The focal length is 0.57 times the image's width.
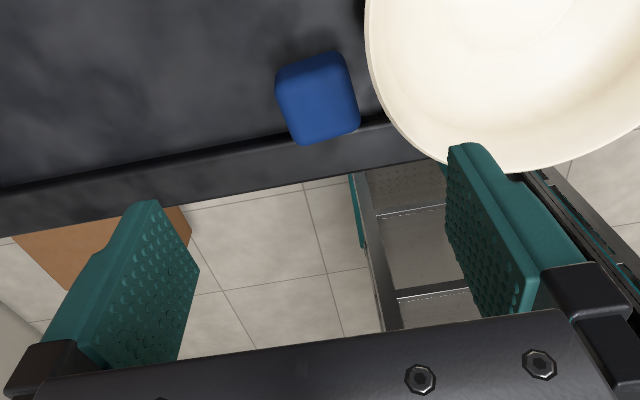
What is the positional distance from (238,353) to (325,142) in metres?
0.199

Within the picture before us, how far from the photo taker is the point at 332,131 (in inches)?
8.92

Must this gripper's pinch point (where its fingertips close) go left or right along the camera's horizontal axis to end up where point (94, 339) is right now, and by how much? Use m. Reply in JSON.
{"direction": "left", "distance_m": 0.048}

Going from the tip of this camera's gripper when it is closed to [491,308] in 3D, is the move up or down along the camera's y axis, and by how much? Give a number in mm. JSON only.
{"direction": "down", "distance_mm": 23}

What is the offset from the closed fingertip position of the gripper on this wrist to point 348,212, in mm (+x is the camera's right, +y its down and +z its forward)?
(118, 45, 1364)

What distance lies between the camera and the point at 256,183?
27.3cm

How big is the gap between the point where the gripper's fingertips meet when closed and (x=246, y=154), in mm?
139

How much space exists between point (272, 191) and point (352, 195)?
322 mm

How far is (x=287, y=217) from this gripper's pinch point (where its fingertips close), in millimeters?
1371

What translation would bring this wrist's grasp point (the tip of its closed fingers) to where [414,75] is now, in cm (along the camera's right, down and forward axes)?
(6.0, -7.9, 9.0)

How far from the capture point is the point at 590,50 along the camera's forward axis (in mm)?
221

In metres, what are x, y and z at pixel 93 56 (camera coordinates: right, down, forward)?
(-0.136, -0.086, 0.225)

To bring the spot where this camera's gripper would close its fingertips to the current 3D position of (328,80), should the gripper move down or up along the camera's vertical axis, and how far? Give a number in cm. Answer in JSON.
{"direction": "up", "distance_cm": 7.1}

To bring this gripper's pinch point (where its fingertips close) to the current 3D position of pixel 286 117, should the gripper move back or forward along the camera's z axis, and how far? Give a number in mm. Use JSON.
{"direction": "forward", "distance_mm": 90}

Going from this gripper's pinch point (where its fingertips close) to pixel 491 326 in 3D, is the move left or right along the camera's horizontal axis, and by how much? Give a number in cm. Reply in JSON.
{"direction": "right", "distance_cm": 3.2}

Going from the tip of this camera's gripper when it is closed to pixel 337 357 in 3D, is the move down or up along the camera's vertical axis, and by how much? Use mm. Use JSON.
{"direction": "down", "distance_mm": 21}

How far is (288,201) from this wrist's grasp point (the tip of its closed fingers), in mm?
1317

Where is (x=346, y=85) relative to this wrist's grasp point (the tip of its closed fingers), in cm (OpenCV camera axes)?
(1.9, -7.0, 7.9)

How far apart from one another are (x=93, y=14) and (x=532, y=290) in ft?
0.819

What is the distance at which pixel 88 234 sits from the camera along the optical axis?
1.200 m
